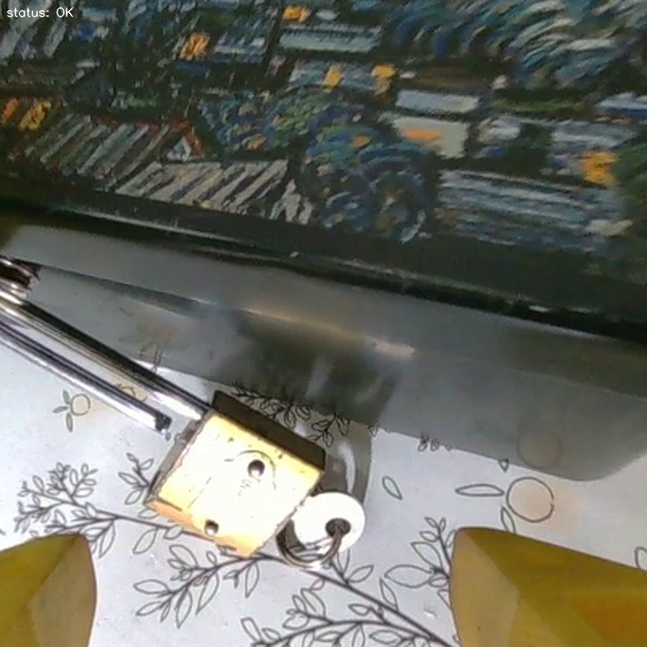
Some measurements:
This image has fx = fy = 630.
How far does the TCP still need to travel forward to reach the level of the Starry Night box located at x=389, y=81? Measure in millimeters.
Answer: roughly 5 mm
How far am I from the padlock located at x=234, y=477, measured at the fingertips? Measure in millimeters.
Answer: roughly 29 mm
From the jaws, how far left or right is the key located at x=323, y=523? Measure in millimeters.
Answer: 11 mm right
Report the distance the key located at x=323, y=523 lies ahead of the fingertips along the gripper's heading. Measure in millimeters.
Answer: roughly 32 mm
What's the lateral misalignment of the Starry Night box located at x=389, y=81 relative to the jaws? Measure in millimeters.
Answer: 13 mm right
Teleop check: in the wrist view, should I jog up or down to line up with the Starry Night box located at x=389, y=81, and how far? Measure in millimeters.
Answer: 66 mm up
